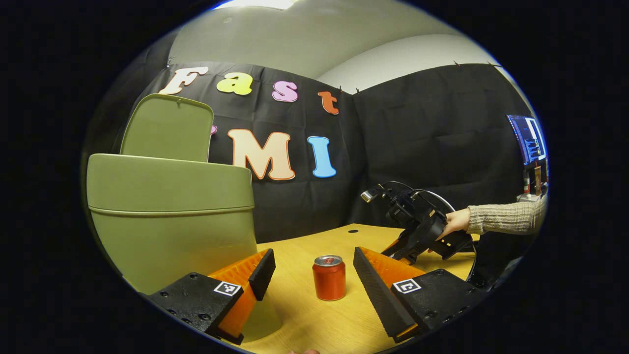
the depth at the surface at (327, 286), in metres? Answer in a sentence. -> Measured from the camera, the surface at (327, 286) is 0.219 metres away.
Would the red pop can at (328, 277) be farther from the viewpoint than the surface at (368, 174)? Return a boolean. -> false
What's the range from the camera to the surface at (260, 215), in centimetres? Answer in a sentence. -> From the viewpoint of this photo, the surface at (260, 215) is 68.8 centimetres away.
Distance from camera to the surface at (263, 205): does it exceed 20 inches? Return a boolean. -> true
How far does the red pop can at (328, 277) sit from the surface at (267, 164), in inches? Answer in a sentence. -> The estimated distance from the red pop can at (328, 277) to the surface at (267, 164) is 25.0 inches.
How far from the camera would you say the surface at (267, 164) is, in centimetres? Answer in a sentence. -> The surface at (267, 164) has a depth from the camera of 73.6 centimetres.
